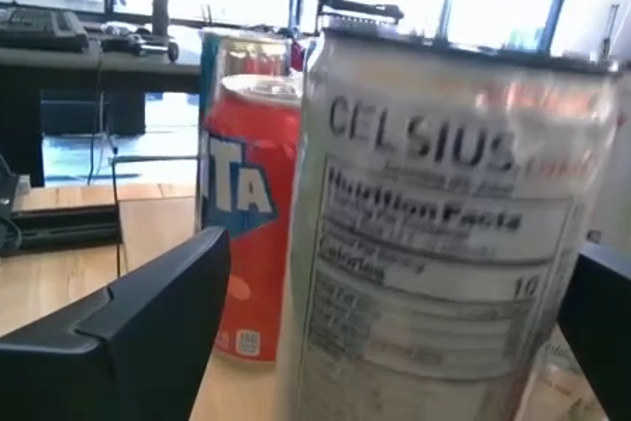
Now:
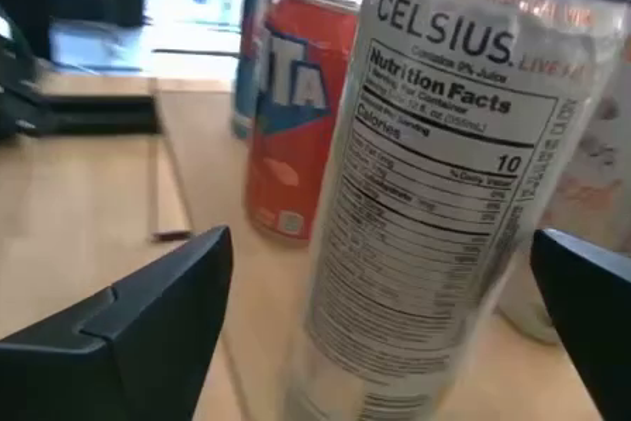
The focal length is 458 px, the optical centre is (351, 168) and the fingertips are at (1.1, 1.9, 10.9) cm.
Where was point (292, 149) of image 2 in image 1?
[240, 259]
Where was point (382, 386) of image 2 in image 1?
out of view
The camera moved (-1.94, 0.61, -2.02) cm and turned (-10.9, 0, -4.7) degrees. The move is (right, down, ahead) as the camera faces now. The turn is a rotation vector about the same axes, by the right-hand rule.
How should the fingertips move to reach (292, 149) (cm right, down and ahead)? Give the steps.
Same point in image 1: (240, 259)
Lens distortion: small
Corrected for the turn = (240, 259) rotated by (10.9, 0, 4.7) degrees = (239, 162)
Shift in x = 239 − 292 = -53 px
Pixels from centre = 239 − 351 = -112 px
Depth = (focal length × move right − pixels from centre × move ahead) / shift = (458 × (-1.94) − (-112) × (-2.02)) / (-53) = (-888.52 − 226.24) / (-53) = -1114.76 / (-53) = 21.0 cm
Right of the camera = (x − centre x) × depth / focal length = (292 − 351) × 21.0 / 458 = -2.7 cm
Down from the camera = (y − centre y) × depth / focal length = (149 − 168) × 21.0 / 458 = -0.9 cm
Offset = (right, down, depth) − fingertips = (-2.7, -0.9, 21.0) − (1.1, 1.9, 10.9) = (-3.8, -2.8, 10.1) cm
Between the fingers? no
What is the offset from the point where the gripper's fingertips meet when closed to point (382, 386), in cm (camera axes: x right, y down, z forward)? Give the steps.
Same point in image 1: out of view, so can't triangulate
Estimated depth ≈ 12.1 cm
Right of the camera = (x − centre x) × depth / focal length = (382 − 351) × 12.1 / 458 = 0.8 cm
Down from the camera = (y − centre y) × depth / focal length = (386 − 168) × 12.1 / 458 = 5.8 cm
Offset = (right, down, depth) − fingertips = (0.8, 5.8, 12.1) − (1.1, 1.9, 10.9) = (-0.3, 3.9, 1.2) cm
Between the fingers? no
